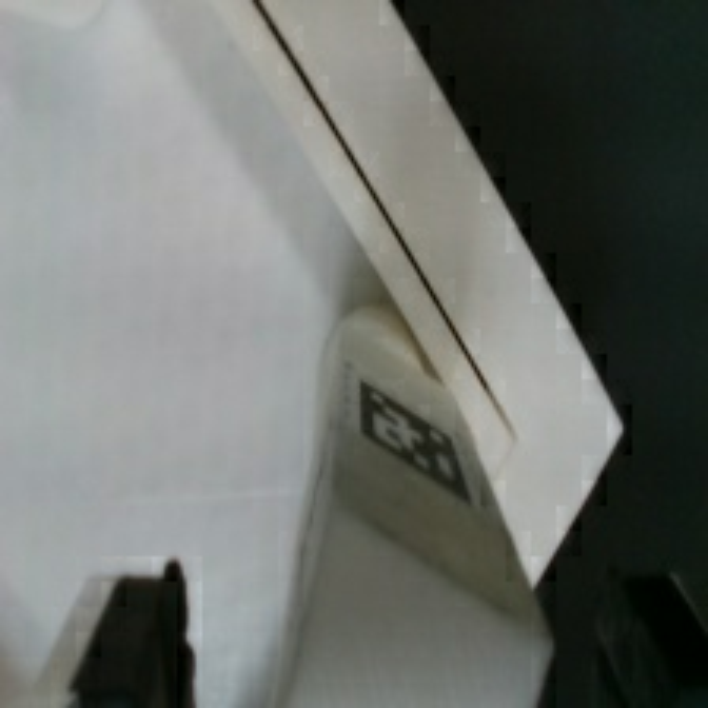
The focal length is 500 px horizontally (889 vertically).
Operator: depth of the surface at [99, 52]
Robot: 5.5 inches
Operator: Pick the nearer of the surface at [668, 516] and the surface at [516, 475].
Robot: The surface at [516, 475]
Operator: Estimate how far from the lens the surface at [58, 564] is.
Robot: 6.1 inches
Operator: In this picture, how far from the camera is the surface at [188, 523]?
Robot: 6.1 inches
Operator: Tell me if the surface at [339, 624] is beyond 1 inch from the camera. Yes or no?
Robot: Yes
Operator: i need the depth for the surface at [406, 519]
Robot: 2.7 inches
